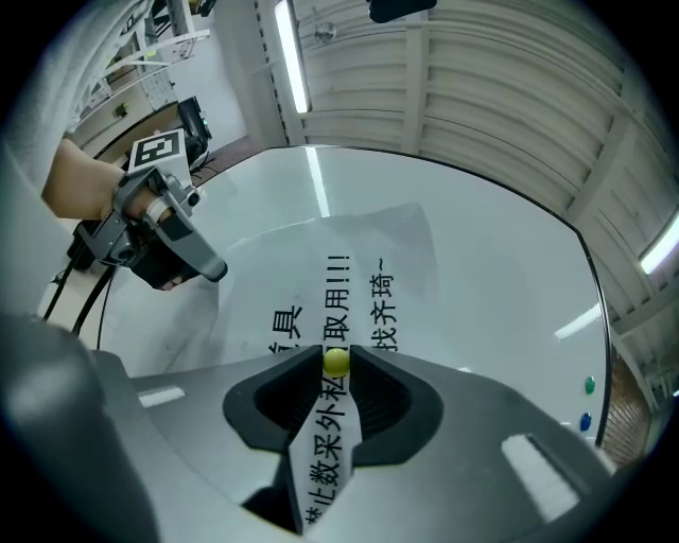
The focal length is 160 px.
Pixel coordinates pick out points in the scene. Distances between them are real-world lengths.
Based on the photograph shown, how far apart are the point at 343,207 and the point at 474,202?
0.196 meters

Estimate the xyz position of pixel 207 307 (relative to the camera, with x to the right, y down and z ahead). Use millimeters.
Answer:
(-143, 41, 143)

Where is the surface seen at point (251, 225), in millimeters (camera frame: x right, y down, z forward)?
(-120, -61, 201)

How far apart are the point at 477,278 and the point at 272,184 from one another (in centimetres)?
33.9

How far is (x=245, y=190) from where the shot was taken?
271mm

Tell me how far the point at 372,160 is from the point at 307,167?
13.1cm

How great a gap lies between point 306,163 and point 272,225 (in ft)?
0.648

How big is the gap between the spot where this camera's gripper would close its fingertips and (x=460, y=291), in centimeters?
12.5

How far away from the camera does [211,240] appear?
20.0 cm

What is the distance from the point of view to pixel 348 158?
11.31 inches

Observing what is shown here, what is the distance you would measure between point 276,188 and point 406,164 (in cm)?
23.8

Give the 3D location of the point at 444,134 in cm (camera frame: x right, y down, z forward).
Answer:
(92.4, -119.6, 100.5)

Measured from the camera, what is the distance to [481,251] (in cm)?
14.4

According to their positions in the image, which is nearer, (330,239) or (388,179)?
(330,239)

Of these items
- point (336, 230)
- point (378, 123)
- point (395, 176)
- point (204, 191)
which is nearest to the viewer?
point (336, 230)

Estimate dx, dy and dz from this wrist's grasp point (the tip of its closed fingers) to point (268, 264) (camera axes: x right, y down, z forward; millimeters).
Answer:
(-69, -58, 58)

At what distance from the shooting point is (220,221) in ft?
0.731

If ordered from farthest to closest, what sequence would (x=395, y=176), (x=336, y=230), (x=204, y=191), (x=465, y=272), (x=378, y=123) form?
1. (x=378, y=123)
2. (x=204, y=191)
3. (x=395, y=176)
4. (x=336, y=230)
5. (x=465, y=272)

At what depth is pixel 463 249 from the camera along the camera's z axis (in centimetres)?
14.7

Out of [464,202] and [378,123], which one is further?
[378,123]

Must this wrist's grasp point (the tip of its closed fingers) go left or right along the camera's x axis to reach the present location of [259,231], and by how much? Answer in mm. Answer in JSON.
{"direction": "left", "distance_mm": 96}

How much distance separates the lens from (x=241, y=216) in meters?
0.217

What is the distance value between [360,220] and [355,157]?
200 millimetres

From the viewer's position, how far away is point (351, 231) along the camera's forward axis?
176mm

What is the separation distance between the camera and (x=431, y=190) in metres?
0.200

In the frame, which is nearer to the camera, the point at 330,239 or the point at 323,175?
the point at 330,239
